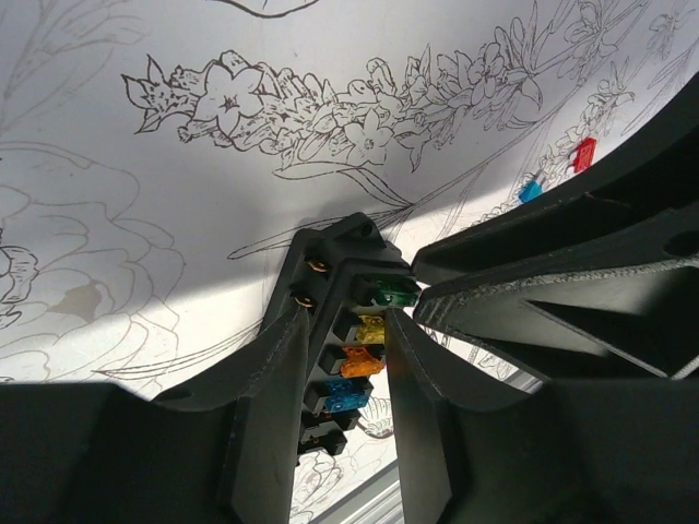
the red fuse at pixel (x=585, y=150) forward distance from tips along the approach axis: 12.7 cm
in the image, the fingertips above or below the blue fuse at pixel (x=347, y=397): above
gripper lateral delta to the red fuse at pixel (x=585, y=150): right: 14.4 cm
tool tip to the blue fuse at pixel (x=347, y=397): 4.0 cm
